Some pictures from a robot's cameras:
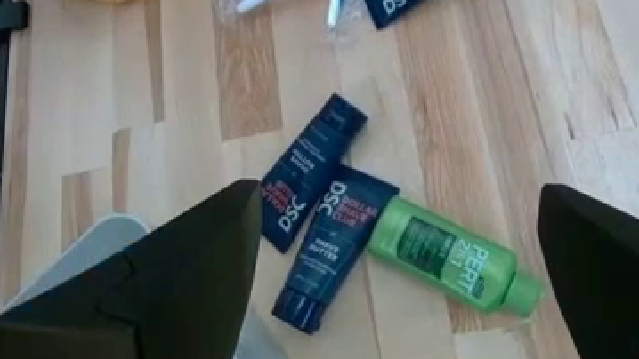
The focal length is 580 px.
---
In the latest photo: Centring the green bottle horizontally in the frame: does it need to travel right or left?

left

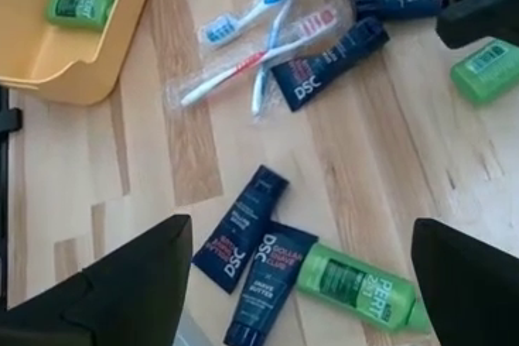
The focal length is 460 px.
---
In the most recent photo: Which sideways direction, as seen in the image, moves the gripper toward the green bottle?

right

